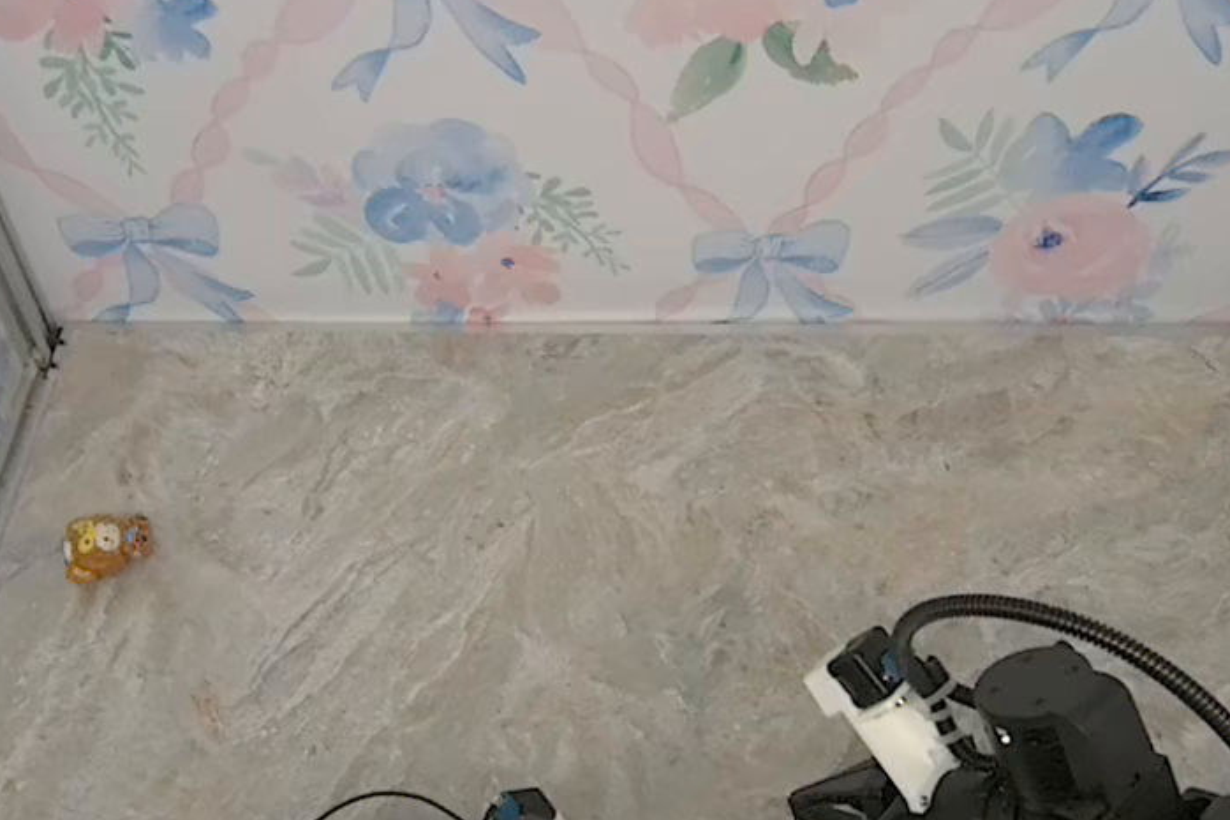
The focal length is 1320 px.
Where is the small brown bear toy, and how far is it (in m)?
(94, 547), 1.040 m
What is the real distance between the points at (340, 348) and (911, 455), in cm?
52.7
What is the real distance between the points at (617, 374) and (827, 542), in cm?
25.5
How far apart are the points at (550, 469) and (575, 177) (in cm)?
25.6
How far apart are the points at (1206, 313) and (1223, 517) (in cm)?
26.2
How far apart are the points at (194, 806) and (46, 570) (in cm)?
25.5
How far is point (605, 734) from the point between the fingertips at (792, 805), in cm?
22.2
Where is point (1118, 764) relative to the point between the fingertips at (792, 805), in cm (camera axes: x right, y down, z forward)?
12.2, -6.5, -18.1
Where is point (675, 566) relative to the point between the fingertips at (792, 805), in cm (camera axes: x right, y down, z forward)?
-5.1, -12.0, 29.2
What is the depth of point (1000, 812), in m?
0.667
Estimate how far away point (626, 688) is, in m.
0.999
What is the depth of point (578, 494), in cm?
112.0
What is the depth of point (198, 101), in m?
1.080
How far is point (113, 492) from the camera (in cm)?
111.9
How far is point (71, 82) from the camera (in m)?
1.065
